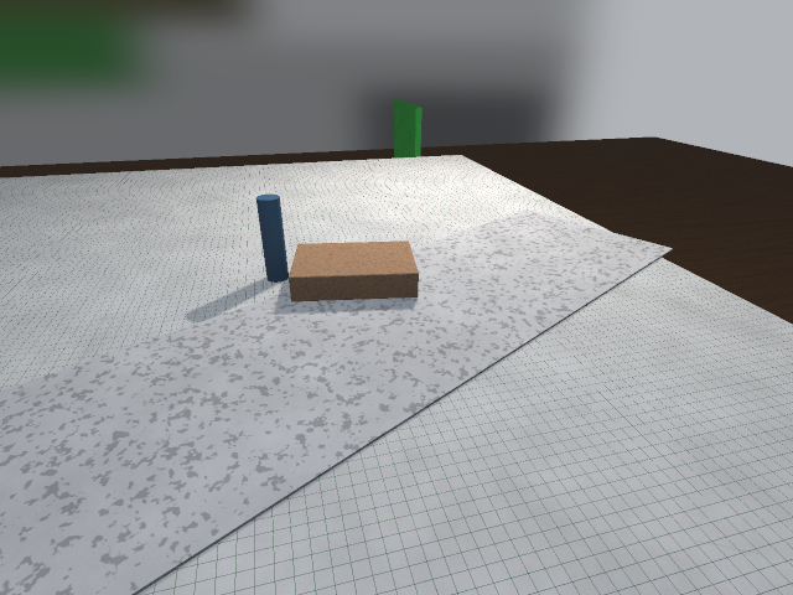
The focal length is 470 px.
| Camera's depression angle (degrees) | 28 deg |
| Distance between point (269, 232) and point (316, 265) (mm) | 59 mm |
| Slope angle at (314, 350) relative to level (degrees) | 0 deg |
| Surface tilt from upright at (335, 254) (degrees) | 90 deg |
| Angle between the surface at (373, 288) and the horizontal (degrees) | 90 deg |
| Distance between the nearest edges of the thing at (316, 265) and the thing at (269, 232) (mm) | 10 mm |
